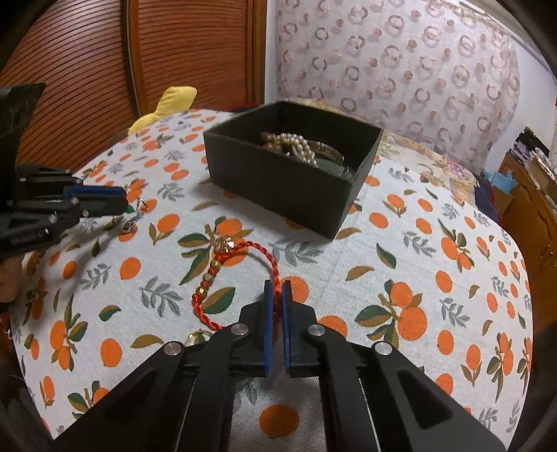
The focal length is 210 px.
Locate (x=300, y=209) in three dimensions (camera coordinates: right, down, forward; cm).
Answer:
(1.7, -1.9, 15.7)

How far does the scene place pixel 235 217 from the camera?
174mm

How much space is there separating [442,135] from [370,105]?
2.362 ft

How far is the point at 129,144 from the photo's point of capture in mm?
281

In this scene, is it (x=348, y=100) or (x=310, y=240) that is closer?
(x=310, y=240)

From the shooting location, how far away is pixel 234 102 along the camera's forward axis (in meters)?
1.036

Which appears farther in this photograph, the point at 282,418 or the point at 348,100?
the point at 348,100

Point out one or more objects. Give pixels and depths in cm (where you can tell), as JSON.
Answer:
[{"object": "black open box", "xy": [278, 184], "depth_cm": 15.2}, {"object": "red cord bracelet", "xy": [215, 264]}, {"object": "slatted wooden door", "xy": [104, 70]}]

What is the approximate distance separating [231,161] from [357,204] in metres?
0.118

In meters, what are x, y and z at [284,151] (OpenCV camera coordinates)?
(0.007, -0.079, 0.192)

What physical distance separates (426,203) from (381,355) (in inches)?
8.22

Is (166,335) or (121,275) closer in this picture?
(166,335)

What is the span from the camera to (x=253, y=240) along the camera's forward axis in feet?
0.523

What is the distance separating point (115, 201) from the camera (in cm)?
13.4

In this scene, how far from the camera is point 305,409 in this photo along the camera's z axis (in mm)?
86

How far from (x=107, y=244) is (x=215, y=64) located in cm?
106.8

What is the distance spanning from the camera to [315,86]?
167.6 centimetres

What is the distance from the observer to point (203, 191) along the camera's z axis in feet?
0.640
